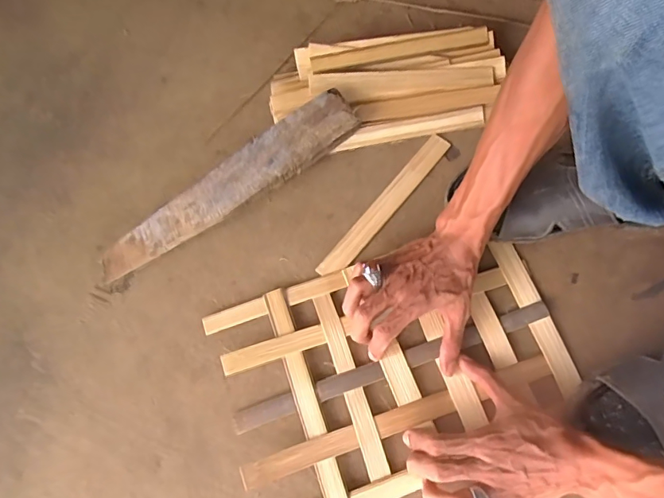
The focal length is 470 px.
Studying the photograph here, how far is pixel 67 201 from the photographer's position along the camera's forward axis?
0.557 m

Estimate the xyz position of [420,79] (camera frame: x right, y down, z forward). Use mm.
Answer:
(110, -209, 575)

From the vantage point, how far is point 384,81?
0.575 m

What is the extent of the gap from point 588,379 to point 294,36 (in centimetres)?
54.4

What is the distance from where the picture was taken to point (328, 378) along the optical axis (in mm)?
468

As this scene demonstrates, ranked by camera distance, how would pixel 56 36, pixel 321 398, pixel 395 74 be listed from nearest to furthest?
pixel 321 398 → pixel 395 74 → pixel 56 36

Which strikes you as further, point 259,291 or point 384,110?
point 384,110

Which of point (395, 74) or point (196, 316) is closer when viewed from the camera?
point (196, 316)

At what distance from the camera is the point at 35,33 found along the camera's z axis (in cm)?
63.8

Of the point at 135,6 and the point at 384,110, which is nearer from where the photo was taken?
the point at 384,110

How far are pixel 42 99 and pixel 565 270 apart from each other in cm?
67.6

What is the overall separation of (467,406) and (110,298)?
0.391 meters

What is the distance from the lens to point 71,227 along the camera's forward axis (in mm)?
545

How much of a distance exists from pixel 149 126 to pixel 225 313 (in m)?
0.268

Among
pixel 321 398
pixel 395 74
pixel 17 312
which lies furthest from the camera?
pixel 395 74

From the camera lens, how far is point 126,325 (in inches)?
19.82

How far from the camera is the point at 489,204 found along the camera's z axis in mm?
434

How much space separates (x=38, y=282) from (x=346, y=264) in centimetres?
33.5

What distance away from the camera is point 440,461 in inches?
15.79

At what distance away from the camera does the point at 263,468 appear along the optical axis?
0.428m

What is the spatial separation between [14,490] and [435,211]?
1.650ft

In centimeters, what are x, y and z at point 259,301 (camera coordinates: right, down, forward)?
(-7.5, 5.6, 49.6)

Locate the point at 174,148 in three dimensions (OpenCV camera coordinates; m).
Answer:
(-0.189, -0.121, 0.571)
